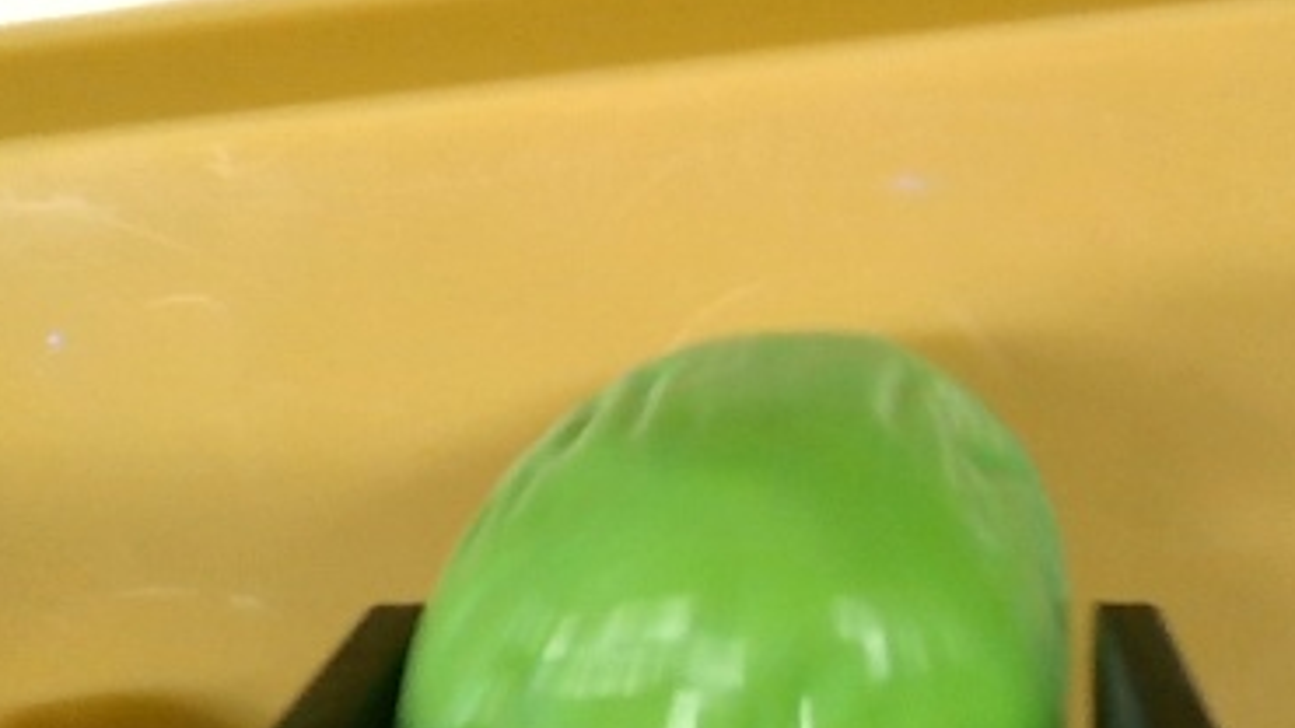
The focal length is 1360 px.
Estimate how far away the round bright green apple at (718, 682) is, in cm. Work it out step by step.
True size ≈ 6.2 cm
Edge pixels: (407, 682), (1062, 682)
Size in pixels = 1062 - 407 = 655 px
Distance = focal length * true size / size in pixels = 1360 * 6.2 / 655 = 12.9 cm
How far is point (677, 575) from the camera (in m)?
0.122
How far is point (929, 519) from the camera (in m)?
0.130
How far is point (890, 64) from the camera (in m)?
0.190
